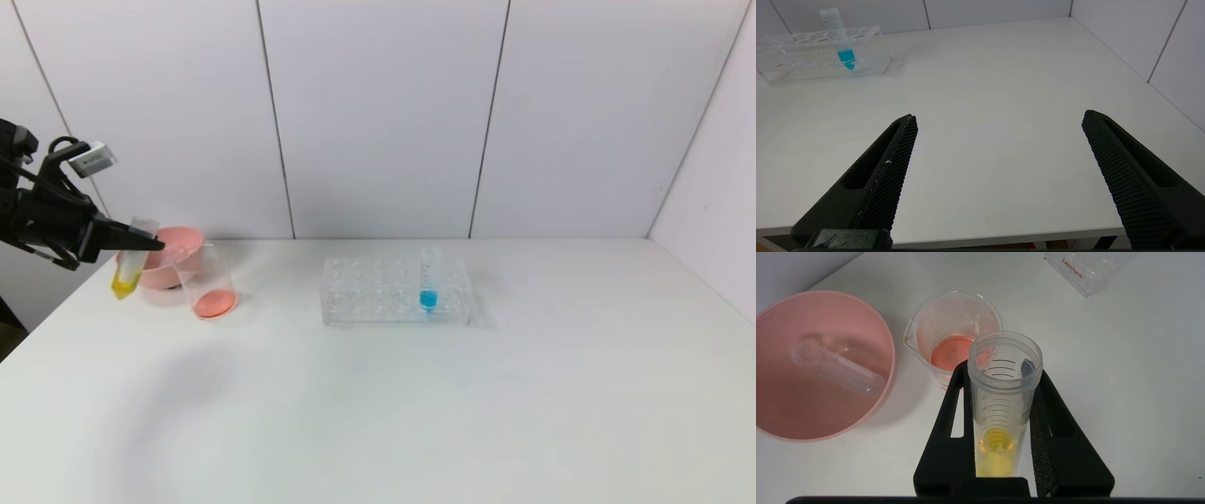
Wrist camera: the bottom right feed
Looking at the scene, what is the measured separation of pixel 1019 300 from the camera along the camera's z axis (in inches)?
12.74

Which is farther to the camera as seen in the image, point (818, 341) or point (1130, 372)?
point (1130, 372)

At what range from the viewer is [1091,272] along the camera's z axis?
0.34 meters

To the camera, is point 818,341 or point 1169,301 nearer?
point 818,341

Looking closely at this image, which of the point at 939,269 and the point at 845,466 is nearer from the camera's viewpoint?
the point at 845,466

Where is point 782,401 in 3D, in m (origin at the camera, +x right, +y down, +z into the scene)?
(-0.206, 0.027, 0.235)

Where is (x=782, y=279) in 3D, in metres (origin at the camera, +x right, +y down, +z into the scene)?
(-0.238, -0.118, 0.273)

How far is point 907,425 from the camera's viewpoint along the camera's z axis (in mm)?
287

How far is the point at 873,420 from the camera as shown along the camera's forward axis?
11.31 inches

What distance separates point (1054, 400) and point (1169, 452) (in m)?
0.31

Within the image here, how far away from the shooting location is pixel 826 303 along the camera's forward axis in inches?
9.31

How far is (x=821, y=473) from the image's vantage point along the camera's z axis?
0.27 meters

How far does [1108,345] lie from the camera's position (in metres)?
0.32

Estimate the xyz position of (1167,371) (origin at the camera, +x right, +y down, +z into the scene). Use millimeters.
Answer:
(270, -7, 318)

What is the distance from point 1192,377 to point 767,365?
20.84 inches

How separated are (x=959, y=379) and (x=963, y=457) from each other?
5.1 cm

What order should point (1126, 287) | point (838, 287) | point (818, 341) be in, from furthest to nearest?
point (1126, 287)
point (838, 287)
point (818, 341)

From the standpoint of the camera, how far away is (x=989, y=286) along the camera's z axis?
32.4 centimetres

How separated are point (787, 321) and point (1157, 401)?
1.519 ft

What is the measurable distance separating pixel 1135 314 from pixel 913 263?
33.5cm

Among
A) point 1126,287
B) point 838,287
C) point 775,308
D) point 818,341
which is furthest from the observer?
point 1126,287

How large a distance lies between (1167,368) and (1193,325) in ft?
0.28

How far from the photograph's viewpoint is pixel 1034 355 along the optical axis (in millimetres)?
112
